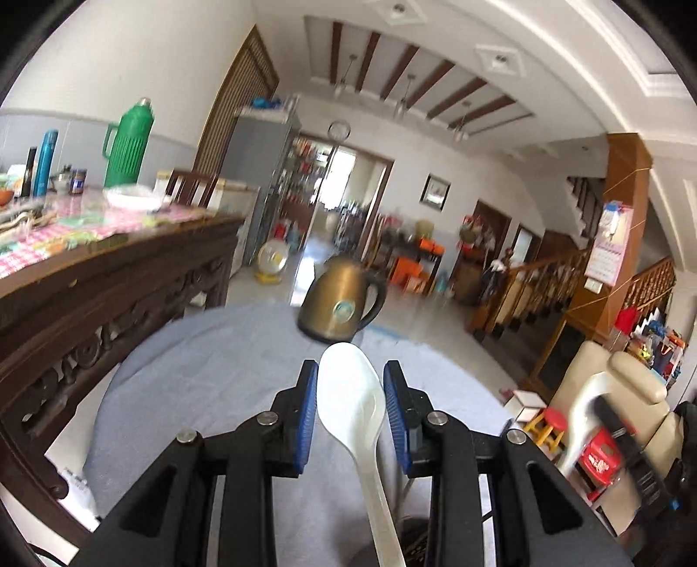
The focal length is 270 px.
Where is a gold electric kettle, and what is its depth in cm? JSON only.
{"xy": [330, 315], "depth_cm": 64.1}
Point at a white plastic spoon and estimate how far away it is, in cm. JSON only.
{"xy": [349, 388], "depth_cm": 12.5}
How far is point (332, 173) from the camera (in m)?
4.434
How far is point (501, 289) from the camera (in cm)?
288.2
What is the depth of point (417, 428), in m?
0.074
